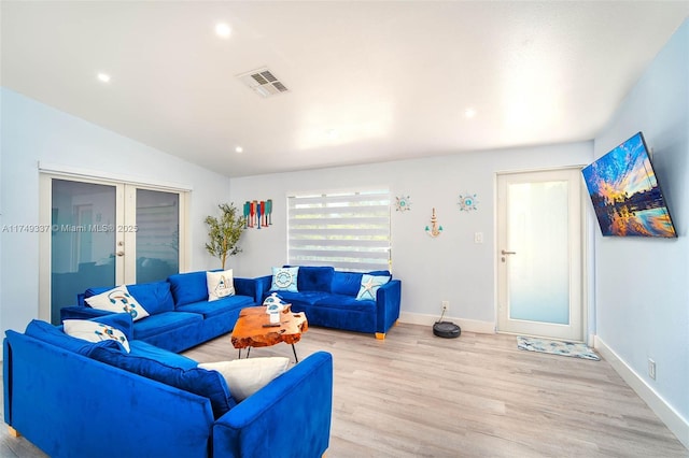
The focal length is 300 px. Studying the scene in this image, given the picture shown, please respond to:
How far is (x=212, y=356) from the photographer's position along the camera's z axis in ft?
10.6

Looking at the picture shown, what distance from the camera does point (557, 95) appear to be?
2.61 meters

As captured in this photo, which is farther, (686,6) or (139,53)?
(139,53)

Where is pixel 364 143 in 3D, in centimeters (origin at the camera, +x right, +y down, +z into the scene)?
(26, -111, 391)

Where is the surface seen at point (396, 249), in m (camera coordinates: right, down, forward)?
(0.78, 0.31, 4.48)

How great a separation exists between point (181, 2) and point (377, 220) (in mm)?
3385

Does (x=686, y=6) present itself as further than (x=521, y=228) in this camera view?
No

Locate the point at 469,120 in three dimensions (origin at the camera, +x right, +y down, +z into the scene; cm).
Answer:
(131, -113, 315)

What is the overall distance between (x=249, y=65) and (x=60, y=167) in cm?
275

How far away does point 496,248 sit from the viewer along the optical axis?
157 inches

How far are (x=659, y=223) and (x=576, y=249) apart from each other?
1.69 m

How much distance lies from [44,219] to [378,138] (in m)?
3.99

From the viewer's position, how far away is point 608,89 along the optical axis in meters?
2.51

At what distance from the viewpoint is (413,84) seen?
260 centimetres

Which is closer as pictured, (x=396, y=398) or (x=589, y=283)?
(x=396, y=398)

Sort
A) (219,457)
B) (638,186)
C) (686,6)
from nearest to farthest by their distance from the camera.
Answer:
(219,457), (686,6), (638,186)

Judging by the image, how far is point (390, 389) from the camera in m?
2.52

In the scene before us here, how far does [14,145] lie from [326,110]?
3284mm

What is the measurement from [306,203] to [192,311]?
2.41m

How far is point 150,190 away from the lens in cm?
458

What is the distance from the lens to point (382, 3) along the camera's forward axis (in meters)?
1.84

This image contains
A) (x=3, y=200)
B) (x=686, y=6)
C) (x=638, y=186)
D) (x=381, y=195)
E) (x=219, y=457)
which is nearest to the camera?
(x=219, y=457)

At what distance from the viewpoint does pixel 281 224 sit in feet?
17.6
